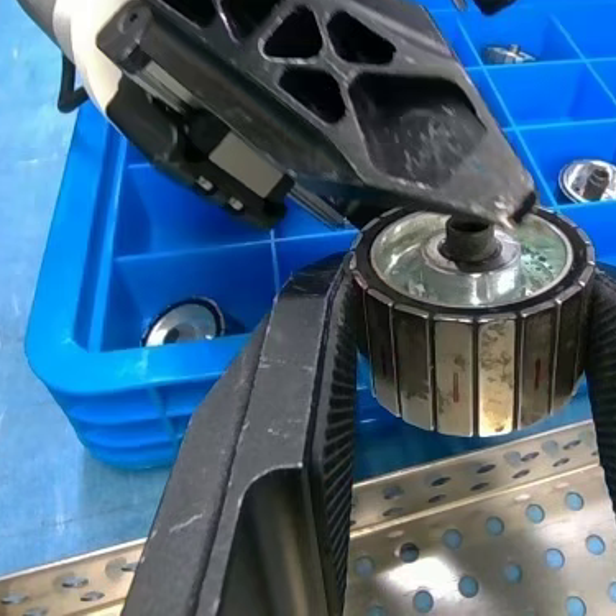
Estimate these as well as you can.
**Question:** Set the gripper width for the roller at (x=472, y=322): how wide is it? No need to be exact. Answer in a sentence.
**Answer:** A gripper closing on the roller at (x=472, y=322) needs an opening of about 3 cm.

